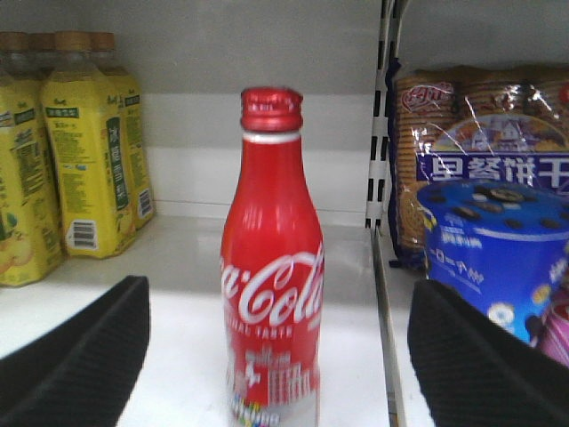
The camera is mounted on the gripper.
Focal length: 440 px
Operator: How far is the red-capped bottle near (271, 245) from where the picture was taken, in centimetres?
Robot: 19.7cm
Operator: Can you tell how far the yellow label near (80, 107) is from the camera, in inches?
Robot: 15.5in
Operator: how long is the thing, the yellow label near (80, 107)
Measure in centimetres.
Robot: 17.1cm
